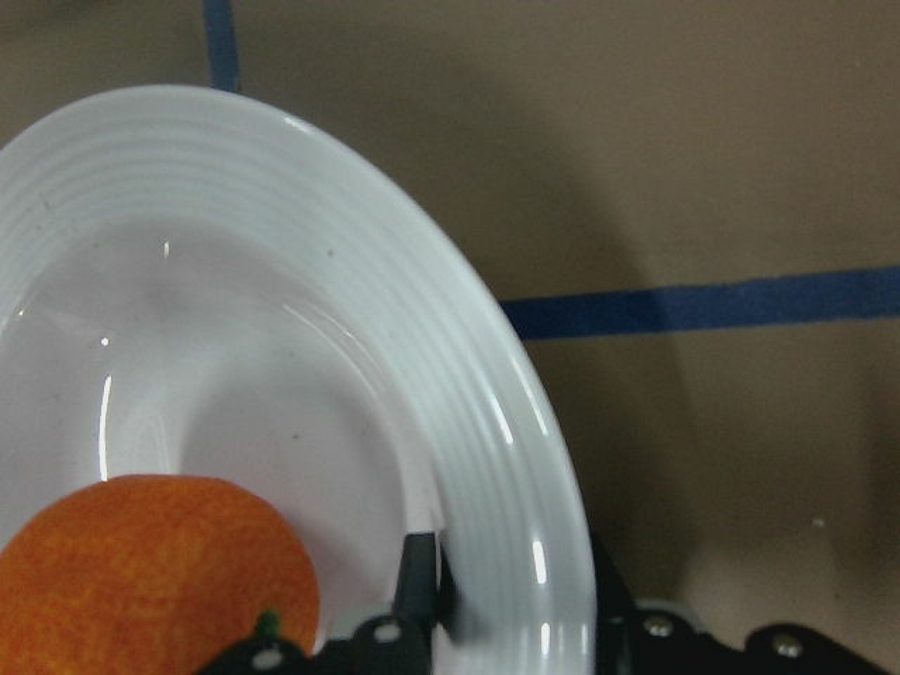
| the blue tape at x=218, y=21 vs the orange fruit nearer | orange fruit |
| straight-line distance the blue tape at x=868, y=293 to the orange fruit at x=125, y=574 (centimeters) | 15 |
